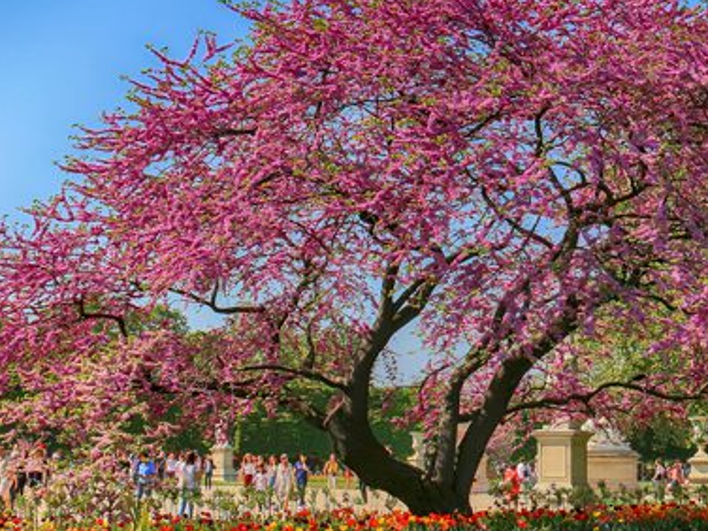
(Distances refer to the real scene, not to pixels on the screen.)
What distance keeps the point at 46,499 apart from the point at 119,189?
3973 mm

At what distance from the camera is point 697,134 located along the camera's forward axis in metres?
14.4

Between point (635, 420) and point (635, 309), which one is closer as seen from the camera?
point (635, 309)

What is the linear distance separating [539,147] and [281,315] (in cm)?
404

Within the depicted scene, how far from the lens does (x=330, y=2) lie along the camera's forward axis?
1484cm

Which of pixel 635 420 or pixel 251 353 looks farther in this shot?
pixel 635 420

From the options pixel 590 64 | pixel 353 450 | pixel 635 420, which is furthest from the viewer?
pixel 635 420

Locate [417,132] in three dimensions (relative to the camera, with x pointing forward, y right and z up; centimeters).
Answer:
(1455, 76, 159)

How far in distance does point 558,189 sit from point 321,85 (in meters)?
3.14

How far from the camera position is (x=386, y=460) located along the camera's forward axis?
16598 millimetres

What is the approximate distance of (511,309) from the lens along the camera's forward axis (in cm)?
1380

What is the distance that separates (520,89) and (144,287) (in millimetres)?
5389

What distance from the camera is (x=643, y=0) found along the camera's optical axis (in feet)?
47.5

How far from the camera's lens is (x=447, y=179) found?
1376cm

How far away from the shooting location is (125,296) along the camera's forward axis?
16.2 m

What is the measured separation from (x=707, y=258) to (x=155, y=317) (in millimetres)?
7679

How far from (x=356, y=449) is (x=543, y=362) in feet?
11.5

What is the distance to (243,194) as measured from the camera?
1435cm

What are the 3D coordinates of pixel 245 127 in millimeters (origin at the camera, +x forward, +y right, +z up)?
(15345, -1321, 1708)

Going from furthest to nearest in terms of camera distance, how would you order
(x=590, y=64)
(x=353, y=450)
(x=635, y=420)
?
(x=635, y=420) → (x=353, y=450) → (x=590, y=64)

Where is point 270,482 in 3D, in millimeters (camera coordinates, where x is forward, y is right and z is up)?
(31053, -2146, -5595)

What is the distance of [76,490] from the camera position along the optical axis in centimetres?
1414
